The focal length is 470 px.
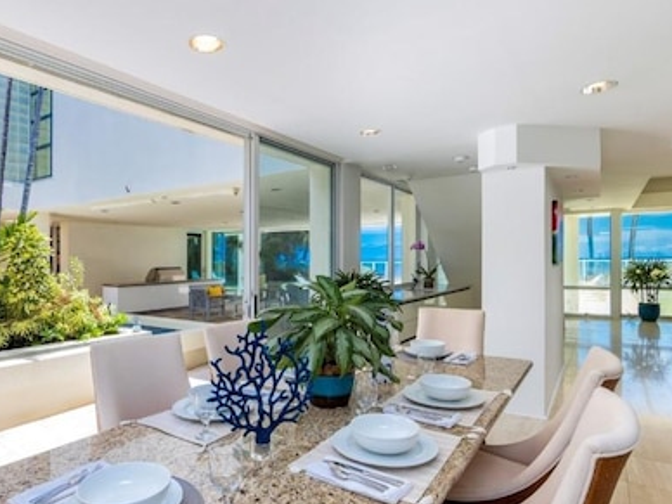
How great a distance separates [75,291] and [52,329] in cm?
65

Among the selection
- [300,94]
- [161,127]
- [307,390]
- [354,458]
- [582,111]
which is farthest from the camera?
[161,127]

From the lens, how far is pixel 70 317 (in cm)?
437

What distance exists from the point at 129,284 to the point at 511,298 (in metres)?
8.95

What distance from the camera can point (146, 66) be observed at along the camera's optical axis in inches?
104

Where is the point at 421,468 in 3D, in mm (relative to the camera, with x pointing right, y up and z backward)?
(226, -597, -1311)

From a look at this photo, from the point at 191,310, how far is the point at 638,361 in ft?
25.8

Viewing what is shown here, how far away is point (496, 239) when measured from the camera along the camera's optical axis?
4.43m

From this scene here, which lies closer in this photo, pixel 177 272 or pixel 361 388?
pixel 361 388

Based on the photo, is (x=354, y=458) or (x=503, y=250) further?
(x=503, y=250)

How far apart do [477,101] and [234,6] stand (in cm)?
201

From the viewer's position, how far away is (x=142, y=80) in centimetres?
289

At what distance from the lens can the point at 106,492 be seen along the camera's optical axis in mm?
999

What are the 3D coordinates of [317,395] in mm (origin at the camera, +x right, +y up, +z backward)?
(-81, -562, -1812)

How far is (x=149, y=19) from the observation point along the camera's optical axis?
2137 mm

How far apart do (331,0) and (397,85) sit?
1129 millimetres

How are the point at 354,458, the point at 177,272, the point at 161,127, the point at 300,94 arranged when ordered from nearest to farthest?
the point at 354,458 → the point at 300,94 → the point at 161,127 → the point at 177,272

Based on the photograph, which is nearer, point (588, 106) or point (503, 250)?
point (588, 106)

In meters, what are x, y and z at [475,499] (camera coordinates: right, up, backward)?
(0.48, -0.88, -1.71)

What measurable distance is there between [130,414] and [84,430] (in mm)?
1779

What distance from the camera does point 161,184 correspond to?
6.57 m

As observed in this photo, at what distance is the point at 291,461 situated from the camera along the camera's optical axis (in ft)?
4.32

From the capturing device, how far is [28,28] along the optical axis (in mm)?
2135
